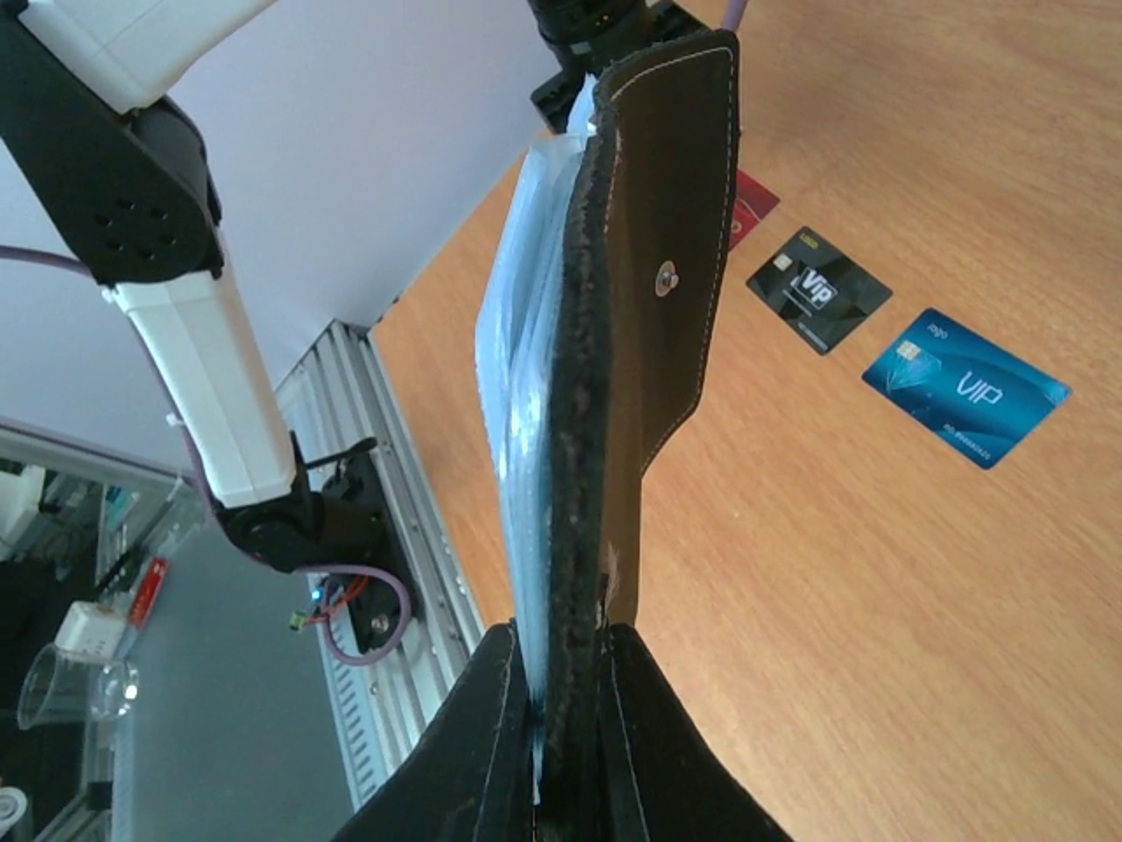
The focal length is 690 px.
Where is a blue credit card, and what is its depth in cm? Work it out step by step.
Location: (965, 386)
Opposite edges: (899, 337), (1030, 431)
Apparent span = √((1030 - 899)² + (431 - 337)²) = 161 px
True span ≈ 8.3 cm
Depth = focal length × true span / apparent span = 690 × 8.3 / 161 = 35.6 cm
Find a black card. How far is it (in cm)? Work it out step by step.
Location: (812, 285)
Opposite edges: (788, 321), (848, 258)
Apparent span = √((848 - 788)² + (321 - 258)²) = 87 px
True span ≈ 5.3 cm
Depth = focal length × true span / apparent span = 690 × 5.3 / 87 = 42.0 cm
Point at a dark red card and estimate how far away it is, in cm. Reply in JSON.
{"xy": [758, 200], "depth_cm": 48.5}
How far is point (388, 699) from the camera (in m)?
0.537
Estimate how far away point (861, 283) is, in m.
0.413
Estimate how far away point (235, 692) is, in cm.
67.8
